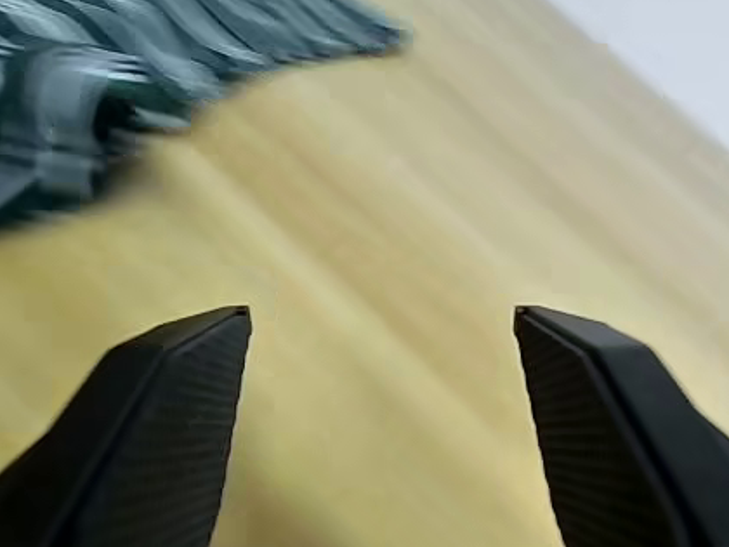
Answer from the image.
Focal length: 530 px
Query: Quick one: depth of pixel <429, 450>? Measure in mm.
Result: 142 mm
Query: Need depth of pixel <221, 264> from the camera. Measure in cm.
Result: 14.8 cm
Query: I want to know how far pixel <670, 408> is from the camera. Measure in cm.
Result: 6.1 cm
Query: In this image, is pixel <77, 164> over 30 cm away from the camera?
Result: No
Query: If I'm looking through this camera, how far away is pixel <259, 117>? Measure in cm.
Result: 20.2 cm
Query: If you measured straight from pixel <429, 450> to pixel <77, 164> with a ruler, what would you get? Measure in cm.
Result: 12.0 cm
